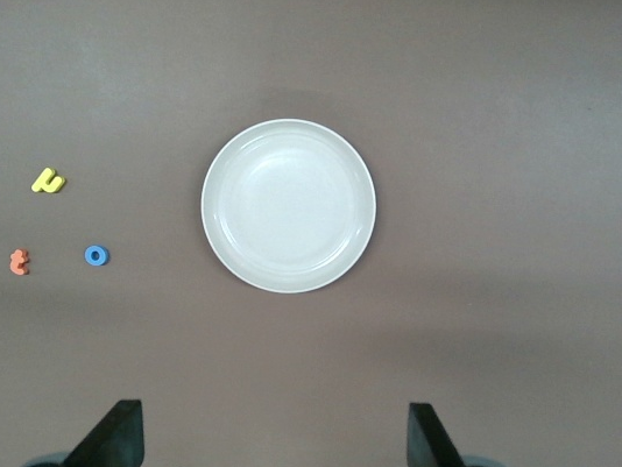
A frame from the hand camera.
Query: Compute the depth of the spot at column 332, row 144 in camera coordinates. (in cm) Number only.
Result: 51.2
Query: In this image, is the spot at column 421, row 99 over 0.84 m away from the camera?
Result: No
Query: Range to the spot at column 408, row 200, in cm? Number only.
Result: 53.7
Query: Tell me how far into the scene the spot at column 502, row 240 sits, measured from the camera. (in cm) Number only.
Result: 54.4
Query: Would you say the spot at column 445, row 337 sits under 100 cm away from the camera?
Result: Yes
